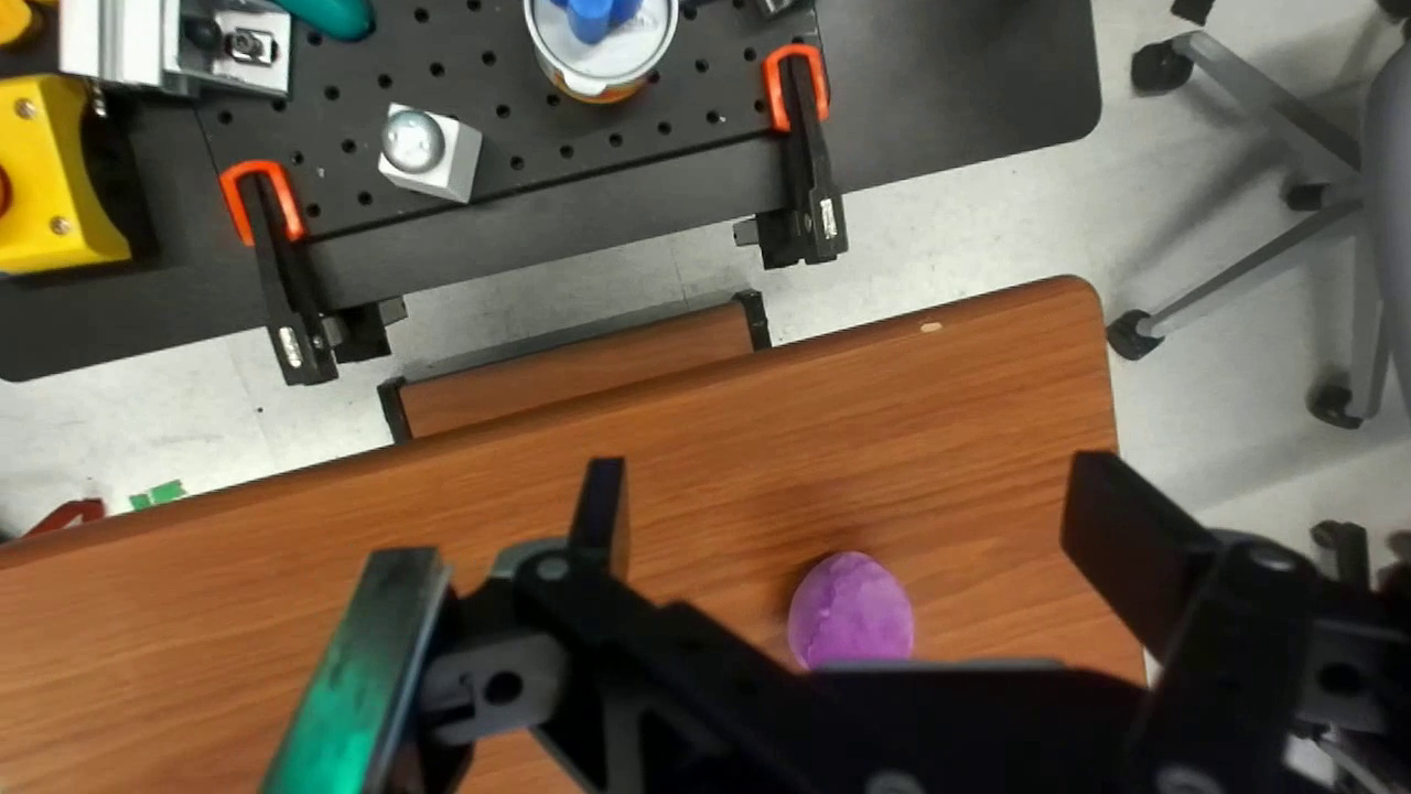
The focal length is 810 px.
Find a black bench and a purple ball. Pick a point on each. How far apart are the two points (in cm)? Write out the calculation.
Black bench: at (959, 88), depth: about 42.8 cm
Purple ball: at (849, 610), depth: about 41.1 cm
Gap across the image: about 27.8 cm
Depth gap = 42.8 - 41.1 = 1.7 cm
Straight-line distance = sqrt(gap across the image^2 + depth gap^2) = sqrt(27.8^2 + 1.7^2) = 27.9 cm
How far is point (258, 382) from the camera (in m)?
1.080
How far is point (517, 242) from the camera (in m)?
0.418
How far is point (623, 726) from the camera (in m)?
0.096
